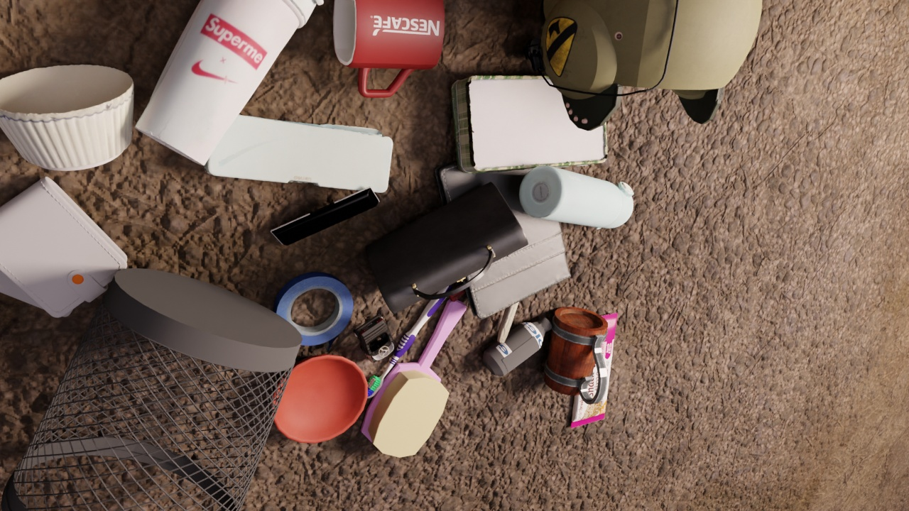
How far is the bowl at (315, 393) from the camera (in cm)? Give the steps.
Opposite edges: (280, 399), (367, 399)
Physical size across the view ≈ 10.9 cm
Size in the image = 367 - 280 = 87 px
Focal length ≈ 650 px
Depth = focal length · physical size / size in the image = 650 · 10.9 / 87 = 81.4 cm
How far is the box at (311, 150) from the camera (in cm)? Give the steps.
Opposite edges: (217, 145), (391, 164)
Physical size across the view ≈ 19.0 cm
Size in the image = √((391 - 217)² + (164 - 145)²) = 175 px
Depth = focal length · physical size / size in the image = 650 · 19.0 / 175 = 70.6 cm
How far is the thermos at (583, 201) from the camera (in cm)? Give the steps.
Opposite edges: (519, 187), (633, 210)
Physical size across the view ≈ 15.3 cm
Size in the image = √((633 - 519)² + (210 - 187)²) = 116 px
Depth = focal length · physical size / size in the image = 650 · 15.3 / 116 = 85.7 cm
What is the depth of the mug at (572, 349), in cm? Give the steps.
Opposite edges: (583, 308), (583, 401)
Physical size across the view ≈ 13.7 cm
Size in the image = 401 - 308 = 93 px
Depth = focal length · physical size / size in the image = 650 · 13.7 / 93 = 95.8 cm
